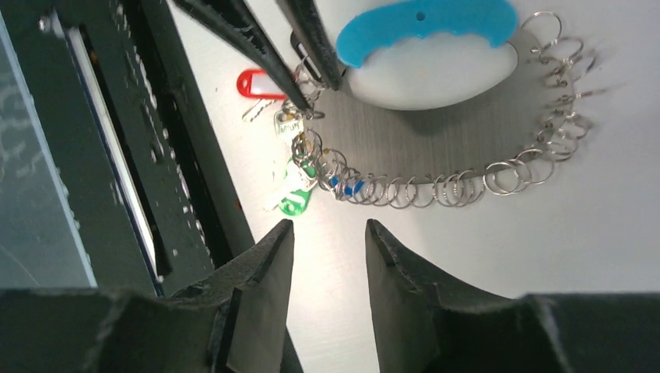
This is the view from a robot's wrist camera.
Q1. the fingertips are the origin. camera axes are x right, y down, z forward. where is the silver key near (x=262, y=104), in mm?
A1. (-52, -80, 107)

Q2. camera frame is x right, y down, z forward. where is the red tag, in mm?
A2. (-60, -78, 257)

